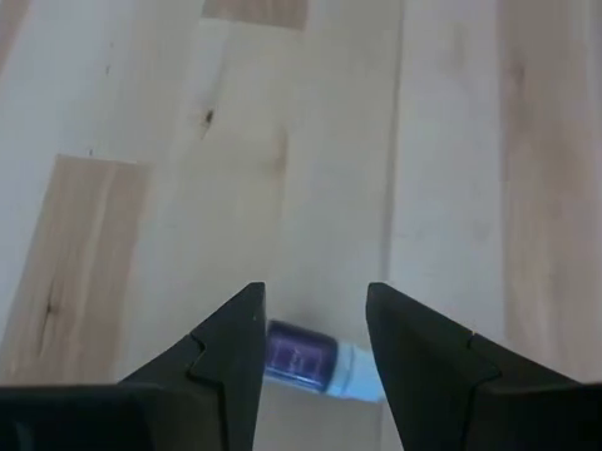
**How far away does the stray purple dropper bottle located at x=300, y=353 sit from the point where this was shot?
[A] 387 mm
[B] 222 mm
[C] 128 mm**
[C]

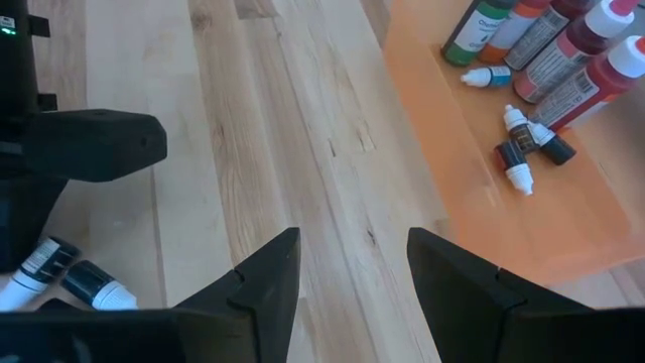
**How far away does pixel x=486, y=223 sit from the point where this was shot?
[A] 683 mm
[B] 384 mm
[C] 216 mm**
[C]

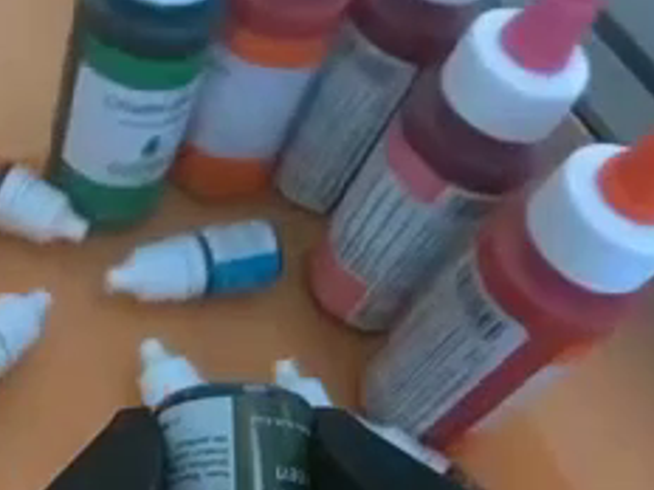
**How far away does pixel x=548, y=153 sit from the point where this was shot?
[A] 219 mm
[B] 139 mm**
[A]

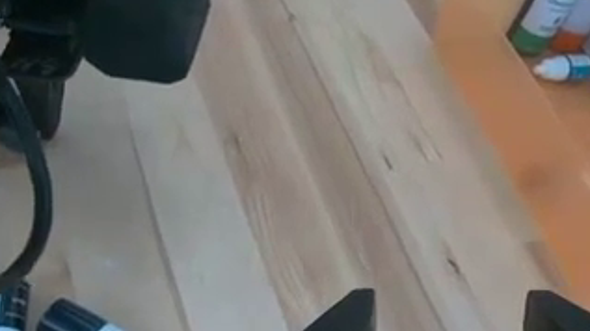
**How far away does pixel x=261, y=41 sit from the point where this was shot?
[A] 413 mm
[B] 246 mm
[C] 696 mm
[D] 1171 mm**
[A]

